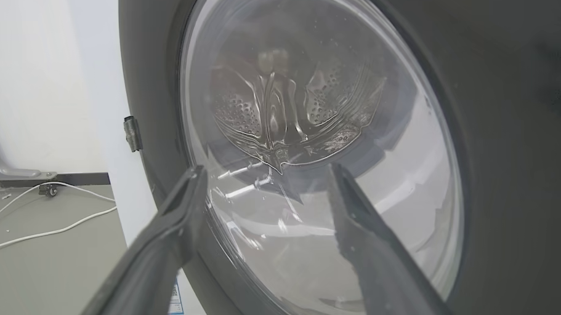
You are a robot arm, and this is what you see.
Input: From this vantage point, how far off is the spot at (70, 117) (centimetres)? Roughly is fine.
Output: Estimated at 98 centimetres.
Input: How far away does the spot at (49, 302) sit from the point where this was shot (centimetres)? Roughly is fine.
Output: It's 67 centimetres away.
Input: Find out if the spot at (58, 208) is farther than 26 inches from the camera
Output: Yes.
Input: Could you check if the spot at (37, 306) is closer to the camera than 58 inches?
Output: Yes.
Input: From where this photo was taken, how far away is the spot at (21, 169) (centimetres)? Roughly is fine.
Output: Looks like 104 centimetres.
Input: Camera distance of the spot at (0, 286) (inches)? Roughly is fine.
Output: 28 inches, roughly.
